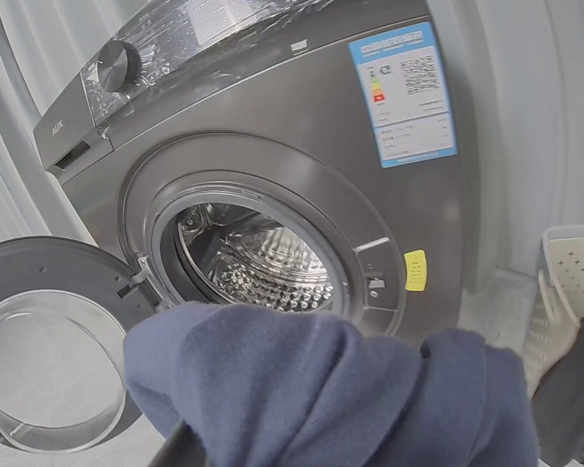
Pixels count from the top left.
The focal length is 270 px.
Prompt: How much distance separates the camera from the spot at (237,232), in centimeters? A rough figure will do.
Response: approximately 73 cm

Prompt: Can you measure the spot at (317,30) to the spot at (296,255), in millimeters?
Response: approximately 543 mm

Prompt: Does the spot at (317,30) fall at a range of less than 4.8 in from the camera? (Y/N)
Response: N

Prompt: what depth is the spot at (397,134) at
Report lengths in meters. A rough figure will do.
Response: approximately 0.23 m

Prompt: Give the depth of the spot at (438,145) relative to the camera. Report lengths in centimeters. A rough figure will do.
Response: approximately 22 cm

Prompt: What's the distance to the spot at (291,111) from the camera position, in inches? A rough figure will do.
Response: approximately 9 in

